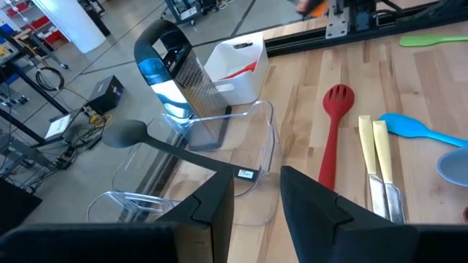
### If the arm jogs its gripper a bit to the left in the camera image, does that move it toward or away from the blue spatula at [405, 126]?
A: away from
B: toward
A

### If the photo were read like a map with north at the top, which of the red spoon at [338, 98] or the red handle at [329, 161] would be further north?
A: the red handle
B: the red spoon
B

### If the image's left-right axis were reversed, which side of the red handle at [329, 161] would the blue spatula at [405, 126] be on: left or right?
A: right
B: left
B

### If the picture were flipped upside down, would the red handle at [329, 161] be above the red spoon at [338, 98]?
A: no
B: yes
B

